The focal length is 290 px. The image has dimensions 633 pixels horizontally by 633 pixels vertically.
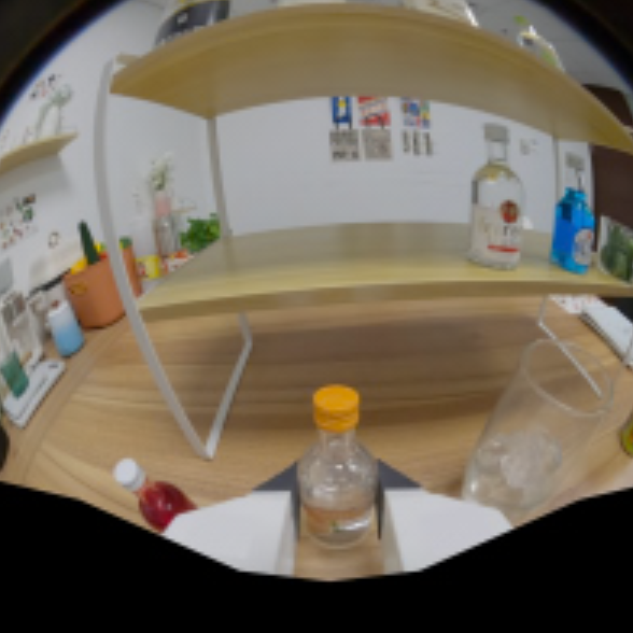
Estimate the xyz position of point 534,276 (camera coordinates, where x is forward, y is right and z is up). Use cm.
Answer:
(14.0, 13.9, 2.8)

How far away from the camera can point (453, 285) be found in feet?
0.46

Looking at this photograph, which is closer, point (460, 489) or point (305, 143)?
point (460, 489)

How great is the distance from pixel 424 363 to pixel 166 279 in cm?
29.3

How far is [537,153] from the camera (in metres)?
1.43

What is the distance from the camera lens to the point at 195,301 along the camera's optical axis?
5.92 inches

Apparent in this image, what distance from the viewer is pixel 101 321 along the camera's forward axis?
0.51 meters

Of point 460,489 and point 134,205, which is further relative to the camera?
point 134,205

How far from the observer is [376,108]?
1472 mm

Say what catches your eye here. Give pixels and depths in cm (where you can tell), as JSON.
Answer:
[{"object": "orange pot", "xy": [95, 292], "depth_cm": 47.6}, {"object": "blue bottle", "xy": [573, 230]}, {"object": "small clear bottle", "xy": [337, 489]}, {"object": "clear liquor bottle", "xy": [495, 214]}, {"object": "wooden table", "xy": [373, 360], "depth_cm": 34.3}, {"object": "white-framed wooden shelf", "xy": [356, 269], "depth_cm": 16.6}]

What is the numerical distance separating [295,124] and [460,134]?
45.50 inches

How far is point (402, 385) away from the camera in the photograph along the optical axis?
295mm

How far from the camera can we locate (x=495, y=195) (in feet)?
0.43

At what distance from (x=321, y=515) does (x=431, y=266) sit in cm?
14.9

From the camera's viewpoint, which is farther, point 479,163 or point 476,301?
point 479,163

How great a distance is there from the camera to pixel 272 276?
0.560 feet

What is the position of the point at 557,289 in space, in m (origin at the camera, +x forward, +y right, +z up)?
(0.135, 0.159, 0.021)

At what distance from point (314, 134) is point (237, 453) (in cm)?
190.4
